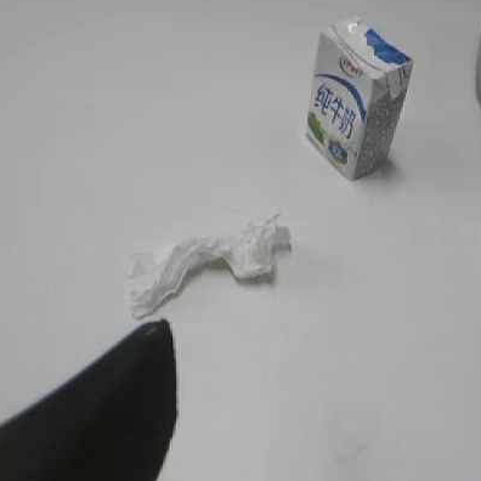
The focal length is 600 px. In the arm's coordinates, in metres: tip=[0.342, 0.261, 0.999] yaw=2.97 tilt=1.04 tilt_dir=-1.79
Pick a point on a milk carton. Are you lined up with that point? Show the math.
Milk carton: pixel (355, 98)
Where the gripper would land if lowered straight down: below the picture
Gap right in the picture ≈ 0.028 m
Gap up in the picture ≈ 0.265 m
Picture right, in the arm's axes = (cos(yaw), sin(yaw)) = (cos(2.97), sin(2.97)) = (-0.985, 0.171)
Picture up, in the arm's axes = (-sin(yaw), cos(yaw)) = (-0.171, -0.985)
Move = gap right × picture right + gap up × picture up = 0.028 × (-0.985, 0.171) + 0.265 × (-0.171, -0.985) = (-0.073, -0.256) m
Target = tip + move = (0.342, 0.261) + (-0.073, -0.256) = (0.269, 0.005) m
Length of the move = √((-0.073)² + (-0.256)²) = 0.266 m
Lined up (within 0.02 m)? 0.266 ≥ 0.02, so no
